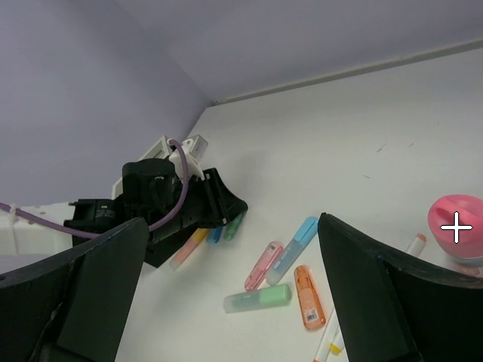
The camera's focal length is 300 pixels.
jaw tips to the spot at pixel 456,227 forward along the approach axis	3 cm
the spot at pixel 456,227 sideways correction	16 cm right
